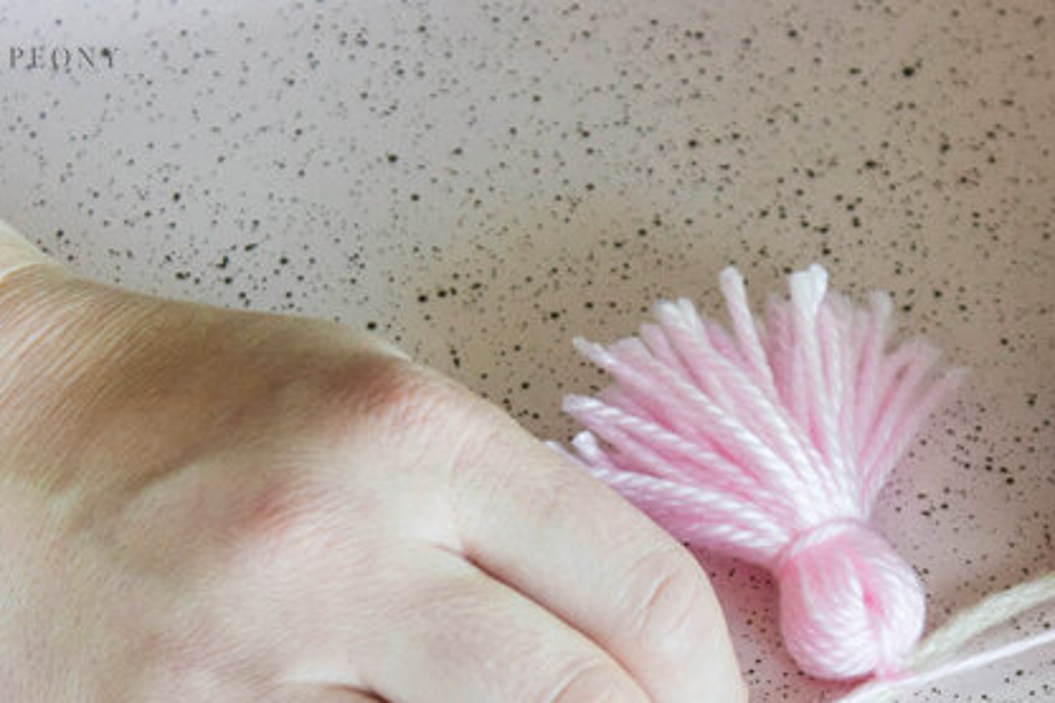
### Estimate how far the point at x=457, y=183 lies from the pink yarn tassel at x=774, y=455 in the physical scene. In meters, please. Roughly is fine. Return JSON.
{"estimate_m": 0.07}

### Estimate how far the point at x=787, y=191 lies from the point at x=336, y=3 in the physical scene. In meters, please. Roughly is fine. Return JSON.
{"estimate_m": 0.07}

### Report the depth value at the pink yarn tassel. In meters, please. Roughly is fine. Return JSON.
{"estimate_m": 0.30}

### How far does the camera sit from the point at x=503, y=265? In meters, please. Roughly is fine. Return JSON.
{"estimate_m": 0.34}

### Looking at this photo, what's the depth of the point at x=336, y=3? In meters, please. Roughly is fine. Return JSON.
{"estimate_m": 0.36}

